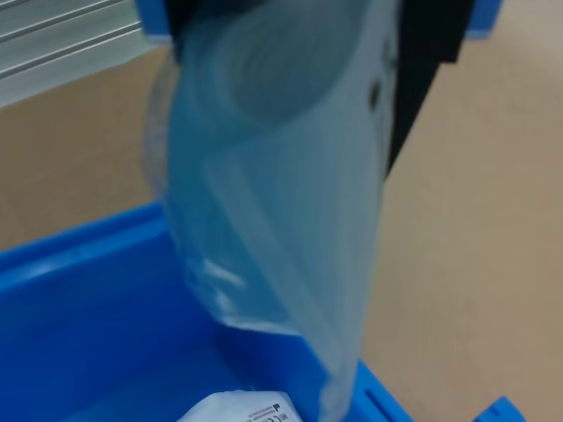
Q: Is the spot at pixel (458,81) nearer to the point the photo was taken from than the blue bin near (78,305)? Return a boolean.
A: false
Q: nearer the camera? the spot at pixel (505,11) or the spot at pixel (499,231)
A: the spot at pixel (499,231)
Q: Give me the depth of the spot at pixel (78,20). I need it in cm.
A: 51.3 centimeters
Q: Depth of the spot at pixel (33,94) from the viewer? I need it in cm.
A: 45.8 centimeters
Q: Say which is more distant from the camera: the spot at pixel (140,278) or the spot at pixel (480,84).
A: the spot at pixel (480,84)
